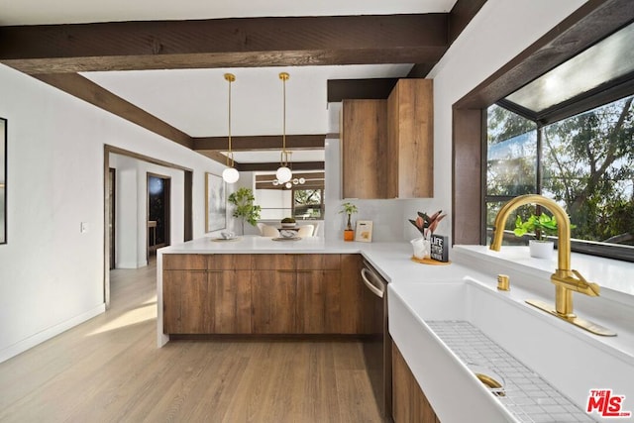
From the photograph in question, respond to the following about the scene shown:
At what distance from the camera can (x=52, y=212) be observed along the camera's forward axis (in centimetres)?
279

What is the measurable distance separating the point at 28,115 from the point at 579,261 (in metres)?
4.06

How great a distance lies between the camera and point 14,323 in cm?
240

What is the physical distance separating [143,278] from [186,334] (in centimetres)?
278

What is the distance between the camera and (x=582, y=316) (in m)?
0.95

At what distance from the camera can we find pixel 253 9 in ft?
6.61

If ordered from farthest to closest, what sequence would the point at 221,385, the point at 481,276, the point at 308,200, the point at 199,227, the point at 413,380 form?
the point at 308,200 > the point at 199,227 > the point at 221,385 > the point at 481,276 > the point at 413,380

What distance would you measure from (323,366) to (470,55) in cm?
239

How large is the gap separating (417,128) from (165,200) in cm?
560

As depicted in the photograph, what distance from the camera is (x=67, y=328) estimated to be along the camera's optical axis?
288 cm

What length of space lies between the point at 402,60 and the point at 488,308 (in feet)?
6.14

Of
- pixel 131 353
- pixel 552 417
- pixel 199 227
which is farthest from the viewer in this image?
pixel 199 227

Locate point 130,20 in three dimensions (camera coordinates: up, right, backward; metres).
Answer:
(1.39, -1.36, -2.12)

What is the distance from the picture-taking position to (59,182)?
9.38 ft

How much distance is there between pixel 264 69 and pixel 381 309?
2.49 metres

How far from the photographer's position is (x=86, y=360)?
232 cm

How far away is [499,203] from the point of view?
1985 millimetres

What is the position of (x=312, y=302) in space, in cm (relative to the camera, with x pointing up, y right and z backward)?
(-80, -4, -256)

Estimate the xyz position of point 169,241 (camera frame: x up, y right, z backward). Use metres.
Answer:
(-0.61, -3.02, -5.98)

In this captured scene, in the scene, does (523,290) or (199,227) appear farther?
(199,227)

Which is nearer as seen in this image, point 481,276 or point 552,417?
point 552,417

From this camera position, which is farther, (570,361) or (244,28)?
(244,28)

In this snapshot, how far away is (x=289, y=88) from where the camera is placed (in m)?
3.38
